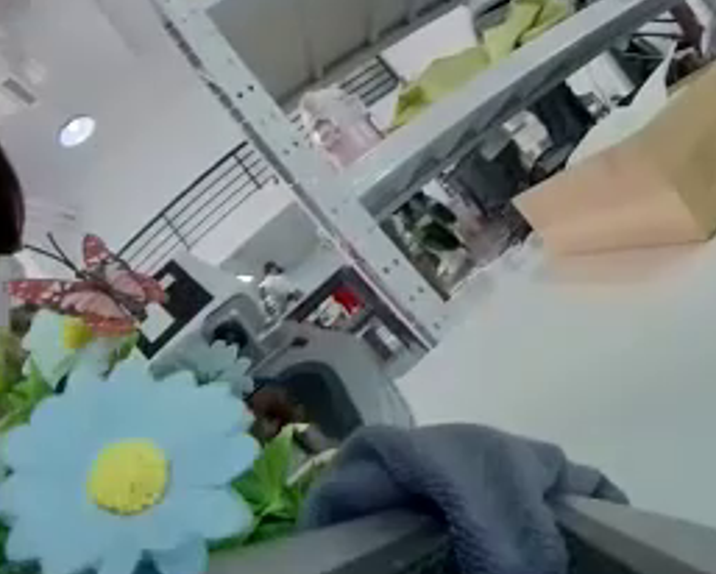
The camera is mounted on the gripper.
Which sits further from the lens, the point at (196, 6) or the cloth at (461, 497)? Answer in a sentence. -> The point at (196, 6) is farther.
